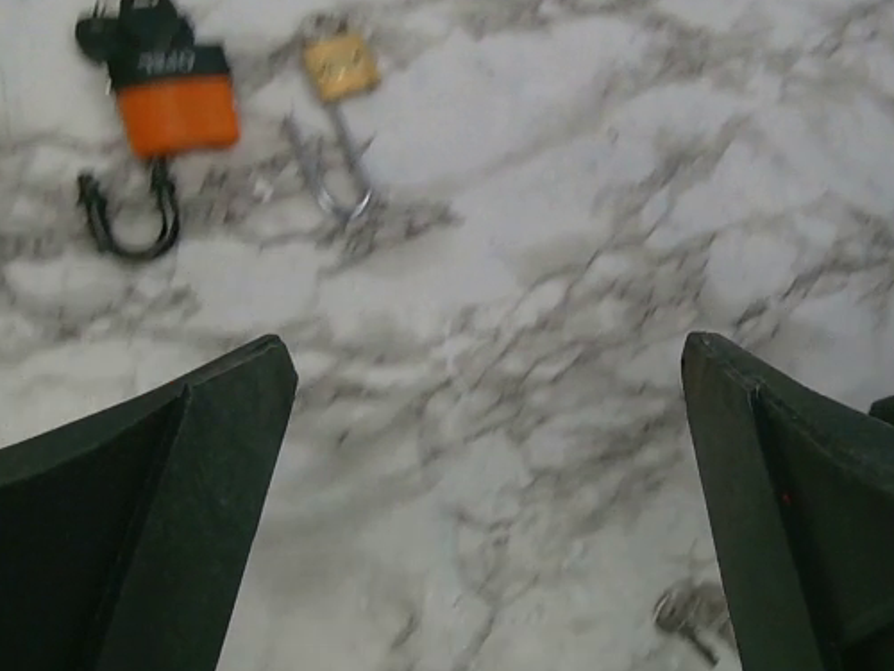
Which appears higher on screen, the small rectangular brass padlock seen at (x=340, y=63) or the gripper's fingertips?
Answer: The small rectangular brass padlock seen at (x=340, y=63) is higher in the photo.
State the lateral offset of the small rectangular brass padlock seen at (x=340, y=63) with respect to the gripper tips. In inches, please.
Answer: Just about 2.9 inches left.
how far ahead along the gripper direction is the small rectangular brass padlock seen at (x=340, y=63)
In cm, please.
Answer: Around 19.5 centimetres forward.
